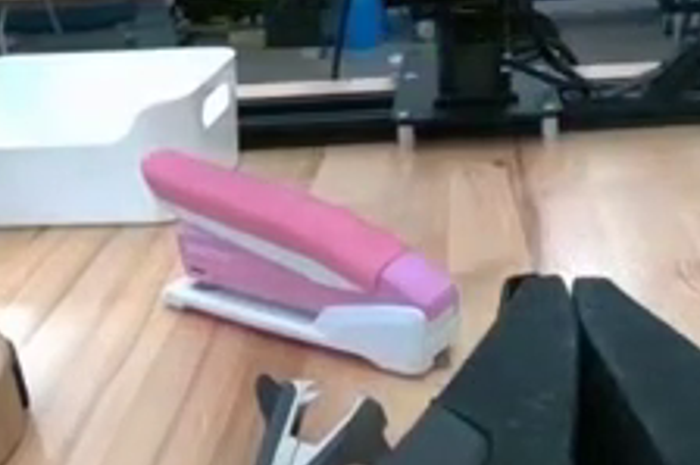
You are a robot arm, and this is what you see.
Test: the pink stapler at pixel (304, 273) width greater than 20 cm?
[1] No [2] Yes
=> 1
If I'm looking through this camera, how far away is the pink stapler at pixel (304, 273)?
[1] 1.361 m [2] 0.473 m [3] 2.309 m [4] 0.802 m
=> 2
